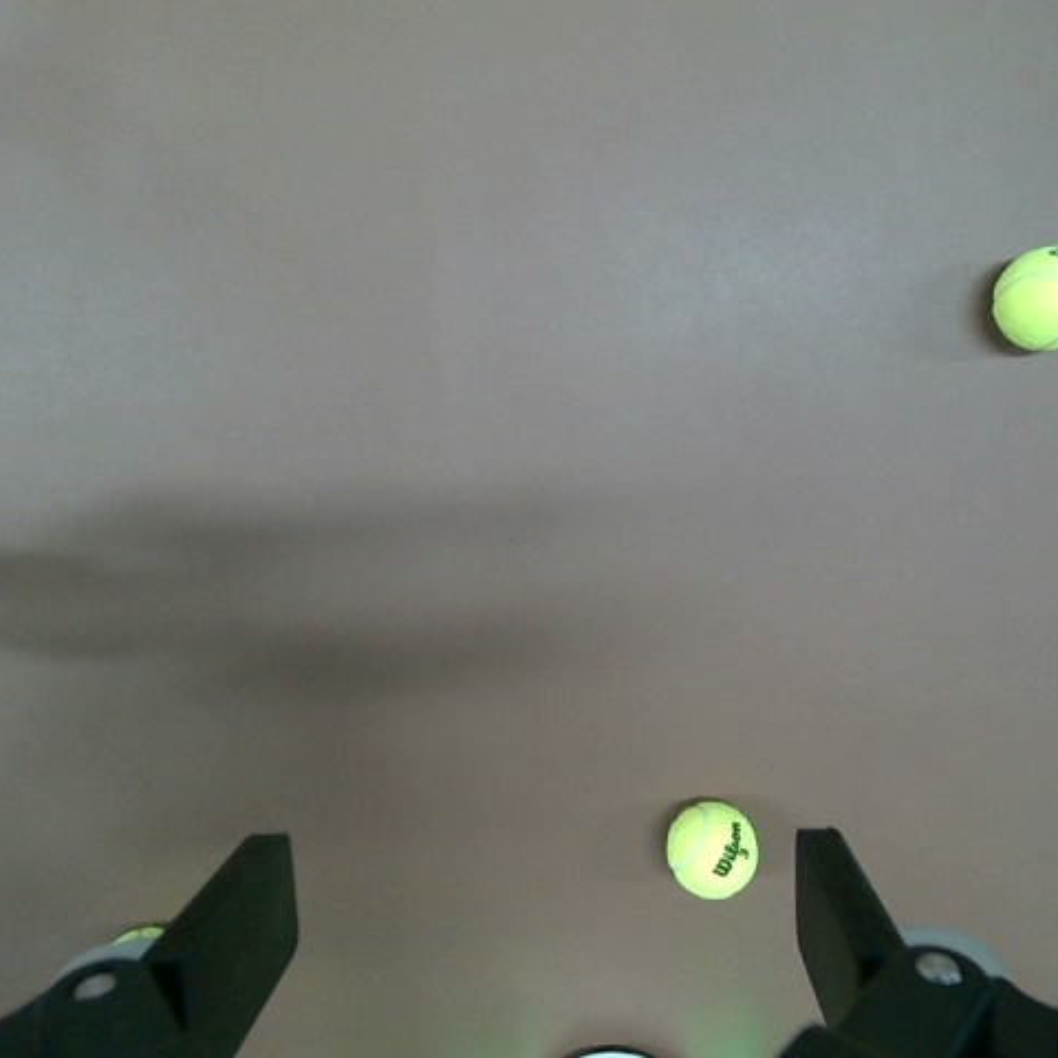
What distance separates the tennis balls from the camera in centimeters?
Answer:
62.0
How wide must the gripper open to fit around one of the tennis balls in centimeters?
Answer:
6.9
